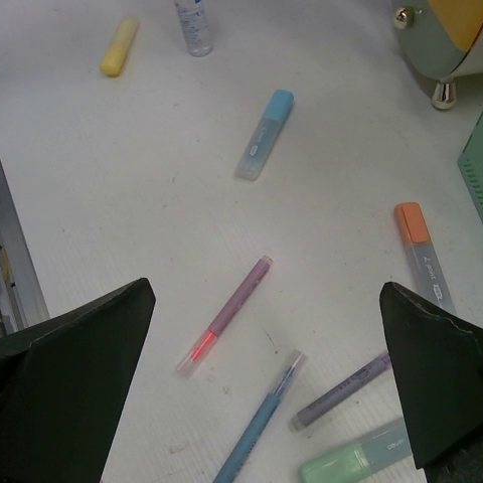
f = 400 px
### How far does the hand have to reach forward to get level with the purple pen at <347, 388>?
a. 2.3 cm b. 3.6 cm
a

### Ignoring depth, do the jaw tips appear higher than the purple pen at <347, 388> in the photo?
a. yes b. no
a

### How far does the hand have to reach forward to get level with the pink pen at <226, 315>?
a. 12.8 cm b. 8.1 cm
b

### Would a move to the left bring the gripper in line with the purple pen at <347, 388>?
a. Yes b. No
b

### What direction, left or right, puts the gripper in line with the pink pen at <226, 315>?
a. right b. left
b

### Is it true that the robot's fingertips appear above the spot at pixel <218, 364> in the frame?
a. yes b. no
a

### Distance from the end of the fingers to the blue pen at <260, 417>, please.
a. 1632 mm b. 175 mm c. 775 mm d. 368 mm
b

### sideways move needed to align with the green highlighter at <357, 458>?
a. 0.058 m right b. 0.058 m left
a

